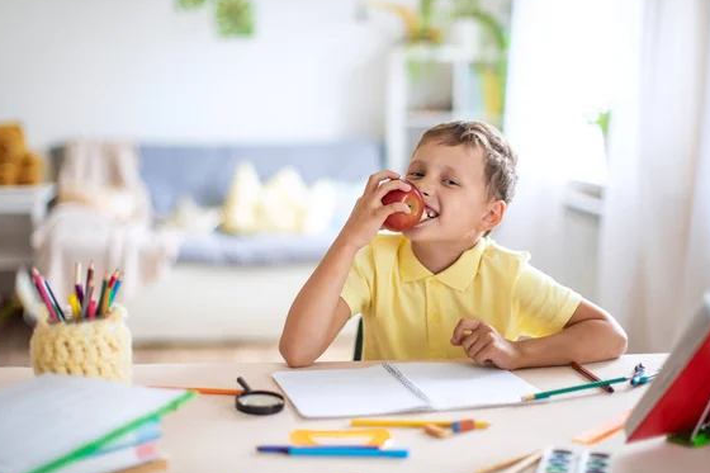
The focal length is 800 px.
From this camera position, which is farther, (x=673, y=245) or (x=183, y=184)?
(x=183, y=184)

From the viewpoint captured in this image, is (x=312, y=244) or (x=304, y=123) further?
(x=304, y=123)

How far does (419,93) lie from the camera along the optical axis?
492 cm

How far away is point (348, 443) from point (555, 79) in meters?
2.75

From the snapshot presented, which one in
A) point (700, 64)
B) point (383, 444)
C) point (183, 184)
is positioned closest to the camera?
point (383, 444)

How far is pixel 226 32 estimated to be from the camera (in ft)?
15.6

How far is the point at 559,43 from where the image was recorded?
11.2 ft

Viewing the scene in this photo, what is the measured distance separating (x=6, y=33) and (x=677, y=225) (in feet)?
12.7

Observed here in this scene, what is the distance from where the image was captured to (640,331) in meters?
2.76

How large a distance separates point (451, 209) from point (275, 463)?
0.68 metres

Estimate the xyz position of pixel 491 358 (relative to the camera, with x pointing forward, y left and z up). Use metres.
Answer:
(1.25, -0.21, -0.19)

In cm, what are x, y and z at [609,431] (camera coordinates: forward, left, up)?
(102, -32, -25)

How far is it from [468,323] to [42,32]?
164 inches

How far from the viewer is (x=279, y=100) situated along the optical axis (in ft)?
15.8

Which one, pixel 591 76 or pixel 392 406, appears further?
pixel 591 76

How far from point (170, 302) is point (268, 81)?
159 centimetres

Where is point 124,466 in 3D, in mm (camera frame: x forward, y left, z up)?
(873, 249, -248)

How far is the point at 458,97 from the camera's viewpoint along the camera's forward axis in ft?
15.1

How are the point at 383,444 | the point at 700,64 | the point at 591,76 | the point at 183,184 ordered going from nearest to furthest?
the point at 383,444, the point at 700,64, the point at 591,76, the point at 183,184

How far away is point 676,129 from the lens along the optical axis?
252 centimetres

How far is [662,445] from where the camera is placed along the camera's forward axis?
3.22 ft

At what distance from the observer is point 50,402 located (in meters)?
0.90

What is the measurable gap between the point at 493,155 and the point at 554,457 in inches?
28.3
